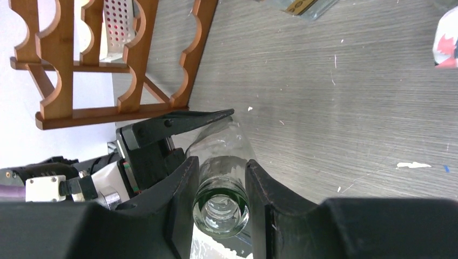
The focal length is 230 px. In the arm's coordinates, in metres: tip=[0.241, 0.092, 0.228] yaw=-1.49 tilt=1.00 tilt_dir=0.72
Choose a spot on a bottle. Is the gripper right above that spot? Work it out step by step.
Bottle: at (229, 216)
Spot straight below the gripper: (336, 129)
Error right in the image ≈ 0.026 m, after correcting for the viewing angle (in raw pixels, the point is left of the landing spot)
Error up in the image ≈ -0.020 m
Image right, in the arm's axes = (cos(yaw), sin(yaw)) = (cos(-1.49), sin(-1.49)) = (0.081, -0.997)
Image up, in the arm's axes = (-sin(yaw), cos(yaw)) = (0.997, 0.081)
Move = error right · image right + error up · image up = 0.026 · (0.081, -0.997) + (-0.020) · (0.997, 0.081) = (-0.018, -0.028) m
New position = tip + move = (0.241, 0.092) + (-0.018, -0.028) = (0.223, 0.064) m
Length of the move = √((-0.018)² + (-0.028)²) = 0.033 m
Lined up (within 0.02 m)? 0.033 ≥ 0.02, so no
